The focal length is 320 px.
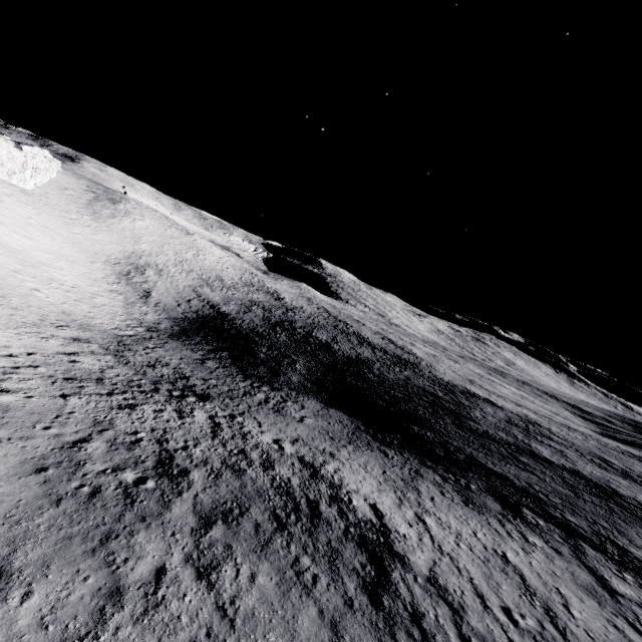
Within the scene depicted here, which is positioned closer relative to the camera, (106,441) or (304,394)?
(106,441)

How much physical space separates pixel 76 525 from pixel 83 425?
7244mm

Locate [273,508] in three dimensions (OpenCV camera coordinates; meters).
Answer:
(-2.09, 8.19, 14.05)

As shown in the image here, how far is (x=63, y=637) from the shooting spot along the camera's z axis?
659 centimetres

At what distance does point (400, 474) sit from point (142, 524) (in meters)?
18.1

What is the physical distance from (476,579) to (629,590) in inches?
407

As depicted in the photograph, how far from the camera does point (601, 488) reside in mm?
33281

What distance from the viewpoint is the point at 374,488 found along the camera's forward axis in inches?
784

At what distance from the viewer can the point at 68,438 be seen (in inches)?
539

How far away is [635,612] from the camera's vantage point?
1498 cm

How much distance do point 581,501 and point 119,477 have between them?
35.8m

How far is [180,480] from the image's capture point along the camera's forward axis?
1363 cm

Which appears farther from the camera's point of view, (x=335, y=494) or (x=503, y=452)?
(x=503, y=452)

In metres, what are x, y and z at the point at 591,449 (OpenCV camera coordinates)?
(42.69, 20.35, 50.69)

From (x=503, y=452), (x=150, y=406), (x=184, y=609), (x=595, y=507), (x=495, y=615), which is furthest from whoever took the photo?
(x=503, y=452)

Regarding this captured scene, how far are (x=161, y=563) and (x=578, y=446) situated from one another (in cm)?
6131

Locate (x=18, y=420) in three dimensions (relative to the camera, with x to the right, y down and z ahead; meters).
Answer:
(-12.74, 4.20, 13.52)

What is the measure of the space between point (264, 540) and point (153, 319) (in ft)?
167

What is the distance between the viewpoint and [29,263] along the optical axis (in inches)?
1693

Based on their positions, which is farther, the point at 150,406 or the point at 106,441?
the point at 150,406

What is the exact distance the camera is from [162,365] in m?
34.1

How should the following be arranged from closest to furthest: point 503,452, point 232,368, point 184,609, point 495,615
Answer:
point 184,609 → point 495,615 → point 503,452 → point 232,368

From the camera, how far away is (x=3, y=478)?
1008 centimetres
